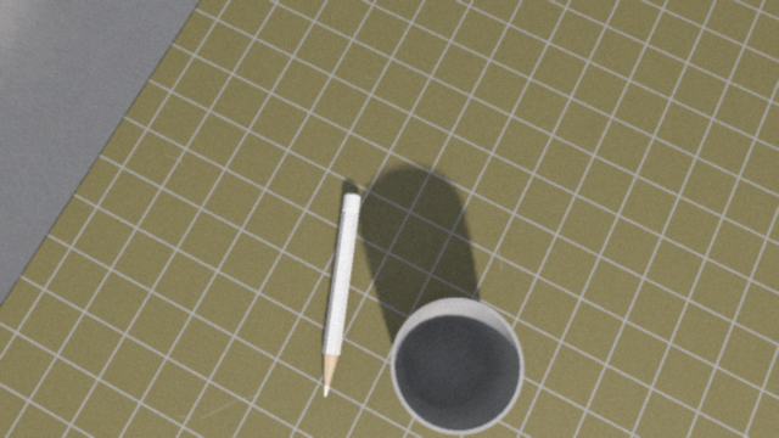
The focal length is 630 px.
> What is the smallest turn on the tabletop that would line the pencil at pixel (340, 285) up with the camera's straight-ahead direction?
approximately 6°
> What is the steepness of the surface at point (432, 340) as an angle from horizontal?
approximately 0°
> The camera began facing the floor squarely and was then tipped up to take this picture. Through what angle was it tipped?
approximately 13°
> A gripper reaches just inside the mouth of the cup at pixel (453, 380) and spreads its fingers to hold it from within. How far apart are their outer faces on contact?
approximately 47 millimeters
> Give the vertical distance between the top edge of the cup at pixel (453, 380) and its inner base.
approximately 53 millimeters
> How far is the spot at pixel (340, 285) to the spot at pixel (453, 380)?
approximately 67 millimeters
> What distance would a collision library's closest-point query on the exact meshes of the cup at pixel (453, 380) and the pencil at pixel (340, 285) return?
approximately 27 millimeters
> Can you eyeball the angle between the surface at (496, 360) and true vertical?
approximately 6°
